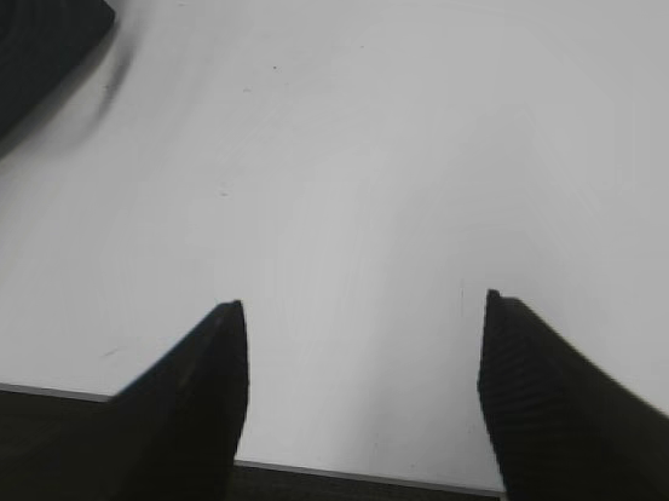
The lunch bag located at (30,35) — left of the gripper or not?
(a) Yes (b) No
a

How far does the hand have to reach forward to get level with the lunch bag located at (30,35)?
(a) 14.7 centimetres (b) 32.1 centimetres
b

